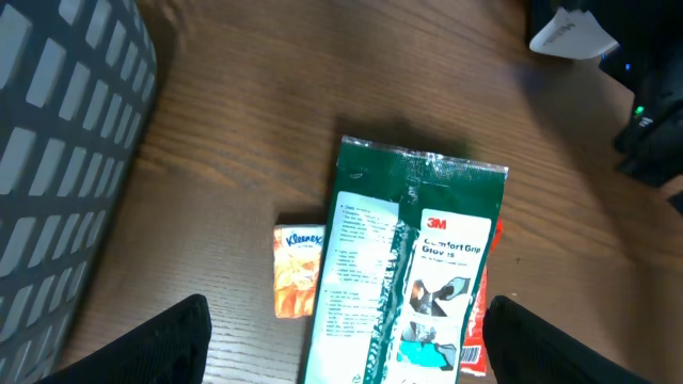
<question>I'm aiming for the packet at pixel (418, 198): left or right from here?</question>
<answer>right</answer>
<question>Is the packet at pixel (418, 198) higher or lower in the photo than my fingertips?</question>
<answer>higher</answer>
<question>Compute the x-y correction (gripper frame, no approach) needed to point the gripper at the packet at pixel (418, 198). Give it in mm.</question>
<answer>right: 61 mm / down: 57 mm</answer>
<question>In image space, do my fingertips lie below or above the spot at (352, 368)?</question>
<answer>above</answer>
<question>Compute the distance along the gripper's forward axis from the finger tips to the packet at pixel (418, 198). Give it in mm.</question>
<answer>approx. 181 mm</answer>
